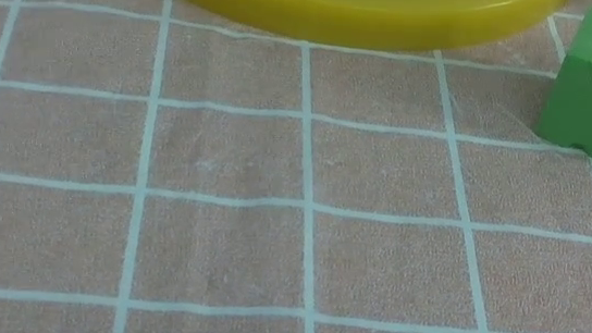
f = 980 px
Query: Please verify whether the lens is less than 20 cm from the spot at pixel (56, 251). True or false?
Result: false
Query: Distance from the spot at pixel (56, 251) to the spot at pixel (164, 206)?
Result: 3.3 cm
Query: From the camera, how far is the spot at pixel (98, 174)?
Result: 27.8 cm
